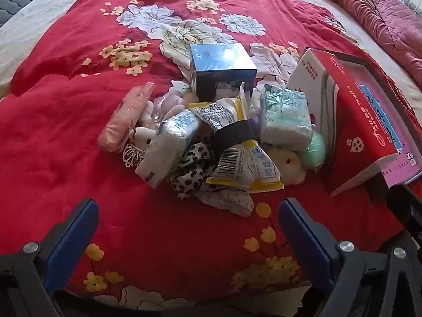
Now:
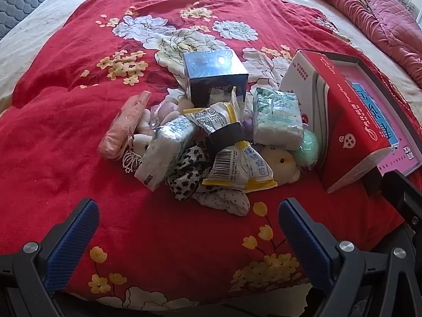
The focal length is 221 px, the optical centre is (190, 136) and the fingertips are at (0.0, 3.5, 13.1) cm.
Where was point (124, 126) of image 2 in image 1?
[125, 118]
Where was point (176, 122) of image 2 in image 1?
[181, 116]
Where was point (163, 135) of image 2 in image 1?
[168, 130]
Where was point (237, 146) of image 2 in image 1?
[245, 145]
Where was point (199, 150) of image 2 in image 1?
[204, 147]
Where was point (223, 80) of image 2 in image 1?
[231, 74]
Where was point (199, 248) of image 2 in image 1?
[199, 249]
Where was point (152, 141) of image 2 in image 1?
[156, 137]
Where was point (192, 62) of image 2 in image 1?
[198, 54]
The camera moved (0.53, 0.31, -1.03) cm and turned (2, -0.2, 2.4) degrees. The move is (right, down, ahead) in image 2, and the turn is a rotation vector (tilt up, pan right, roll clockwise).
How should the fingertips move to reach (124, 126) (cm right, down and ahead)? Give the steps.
Same point in image 1: (125, 118)
Lens distortion: small
With the camera's turn undone = (125, 118) rotated by (-2, 0.2, -2.4) degrees = (125, 128)
Parallax in y = 128 - 126 = 2 px, too small to triangulate
Depth ≈ 24.4 cm
Right of the camera ≈ -7.6 cm
Down from the camera ≈ -1.2 cm
From the fingertips = (right, down, depth) - fingertips = (-7.6, -1.2, 24.4) - (0.0, 3.5, 13.1) = (-7.6, -4.7, 11.3) cm
Between the fingers? no
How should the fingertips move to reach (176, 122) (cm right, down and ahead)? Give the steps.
Same point in image 1: (181, 116)
Lens distortion: small
With the camera's turn undone = (181, 116) rotated by (-2, 0.2, -2.4) degrees = (181, 124)
Parallax in x = 181 - 176 = 5 px, too small to triangulate
Depth ≈ 21.5 cm
Right of the camera = (x - centre x) · depth / focal length = (176 - 190) · 21.5 / 221 = -1.4 cm
Down from the camera = (y - centre y) · depth / focal length = (122 - 136) · 21.5 / 221 = -1.4 cm
From the fingertips = (right, down, depth) - fingertips = (-1.4, -1.4, 21.5) - (0.0, 3.5, 13.1) = (-1.4, -4.9, 8.4) cm
Between the fingers? no
